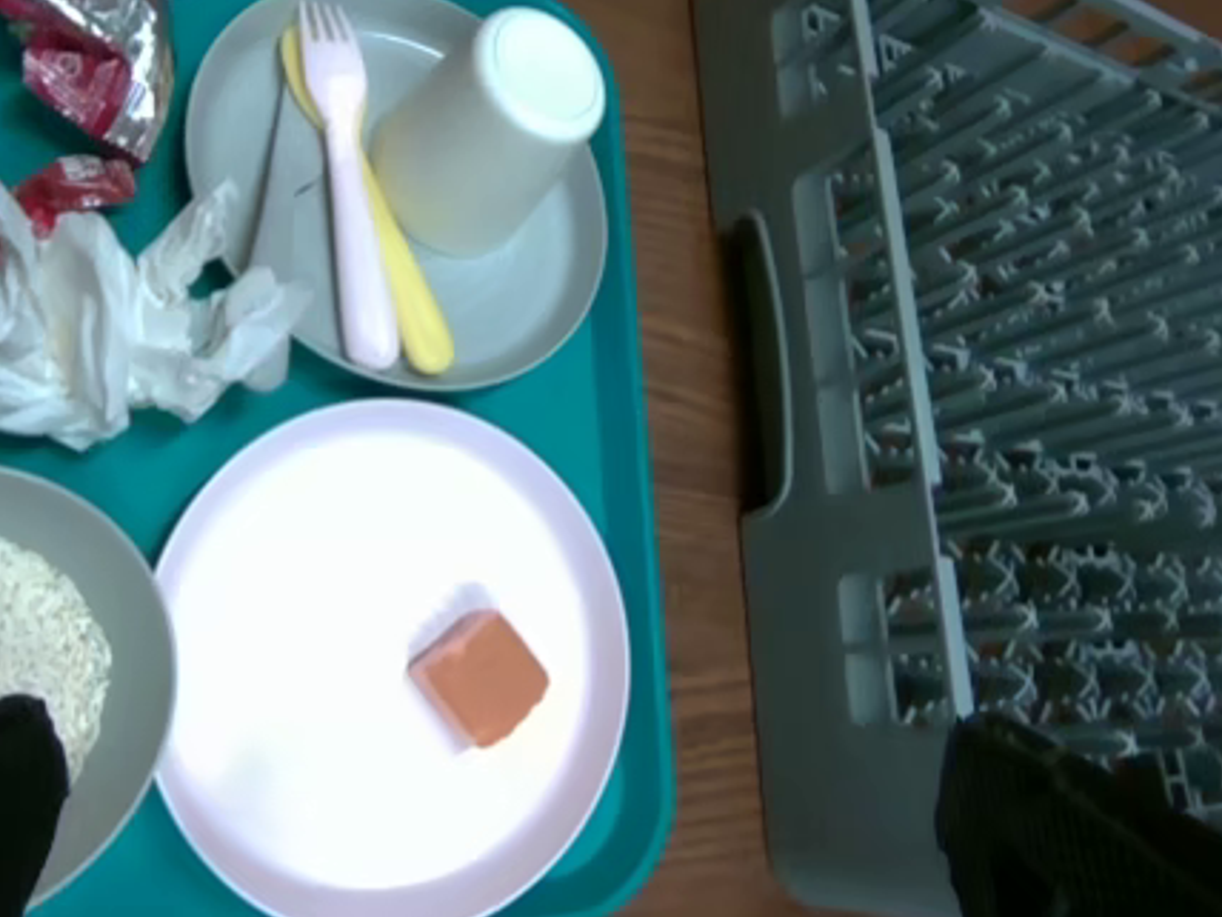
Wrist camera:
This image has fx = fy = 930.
- Relative to the grey-green plate located at (515, 295), tell me if the napkin located at (89, 341) is right or left in the image.
A: right
B: left
- B
- right or left: where does the white cup have to go to get to the napkin located at (89, 341)?
A: left
B: right
- A
- In terms of width, is the white cup larger than 3 centimetres?
A: No
B: Yes
- B
- In terms of distance from the camera, is the grey-green plate located at (515, 295) closer or farther than the napkin located at (89, 341)?
A: closer
B: farther
- B
- Picture-wise, does getting the napkin located at (89, 341) to the white cup require moving it down or up?
A: up
B: down
- A
- Which direction on screen, down or up, brings the white cup to the grey-green plate located at (515, 295)?
A: down
B: up
- A
